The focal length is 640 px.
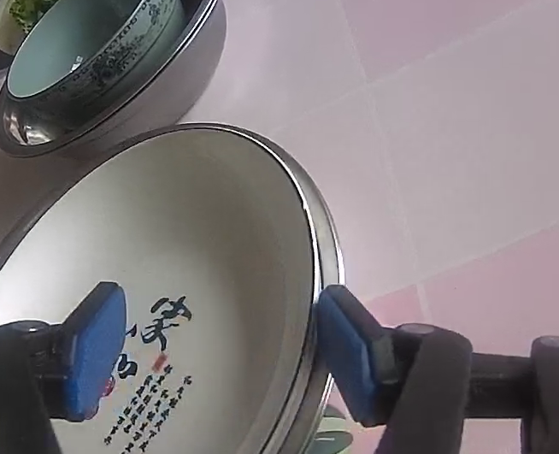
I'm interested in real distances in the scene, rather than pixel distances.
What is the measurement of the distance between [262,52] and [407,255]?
153 millimetres

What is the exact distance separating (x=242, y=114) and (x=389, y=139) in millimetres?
86

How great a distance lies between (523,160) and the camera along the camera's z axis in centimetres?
21.3

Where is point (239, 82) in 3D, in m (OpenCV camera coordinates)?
(-0.020, -0.074, 0.321)

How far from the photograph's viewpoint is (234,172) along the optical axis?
0.238 metres

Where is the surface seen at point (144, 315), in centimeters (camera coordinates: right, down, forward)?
(-5.3, 3.6, 25.0)

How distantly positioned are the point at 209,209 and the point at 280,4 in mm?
151

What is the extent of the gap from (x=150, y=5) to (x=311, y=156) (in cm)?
11.7

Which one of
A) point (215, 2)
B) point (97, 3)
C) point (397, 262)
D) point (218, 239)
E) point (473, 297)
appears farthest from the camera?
point (97, 3)

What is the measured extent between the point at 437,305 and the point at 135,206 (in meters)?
0.136

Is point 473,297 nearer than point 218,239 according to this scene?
Yes

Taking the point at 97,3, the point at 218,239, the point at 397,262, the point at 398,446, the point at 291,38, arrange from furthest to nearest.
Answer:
the point at 97,3
the point at 291,38
the point at 218,239
the point at 397,262
the point at 398,446

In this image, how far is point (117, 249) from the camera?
10.74 inches

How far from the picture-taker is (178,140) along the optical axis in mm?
258

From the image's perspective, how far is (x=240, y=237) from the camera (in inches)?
9.21

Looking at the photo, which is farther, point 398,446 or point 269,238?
point 269,238

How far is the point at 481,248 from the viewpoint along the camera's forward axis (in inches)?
8.11

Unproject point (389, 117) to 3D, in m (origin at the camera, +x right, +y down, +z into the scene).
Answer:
(0.045, -0.044, 0.256)

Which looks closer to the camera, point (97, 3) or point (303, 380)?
point (303, 380)

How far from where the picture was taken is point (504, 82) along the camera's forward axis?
0.234 meters

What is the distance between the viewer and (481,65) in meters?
0.244

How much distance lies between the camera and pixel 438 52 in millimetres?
261

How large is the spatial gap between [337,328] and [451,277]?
9.8 centimetres
